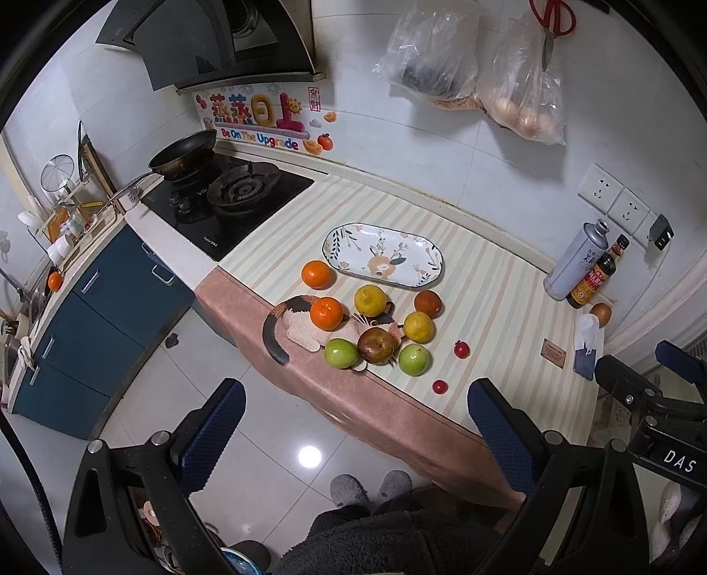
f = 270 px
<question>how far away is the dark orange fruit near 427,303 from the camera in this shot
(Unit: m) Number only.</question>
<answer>0.505</answer>
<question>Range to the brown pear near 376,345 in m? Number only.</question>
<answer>0.454</answer>
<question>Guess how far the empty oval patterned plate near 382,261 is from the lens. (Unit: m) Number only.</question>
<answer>0.609</answer>
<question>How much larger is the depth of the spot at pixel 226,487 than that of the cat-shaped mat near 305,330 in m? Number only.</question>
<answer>0.409</answer>
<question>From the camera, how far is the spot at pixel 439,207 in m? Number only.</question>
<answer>0.684</answer>
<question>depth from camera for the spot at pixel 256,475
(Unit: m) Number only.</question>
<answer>0.982</answer>
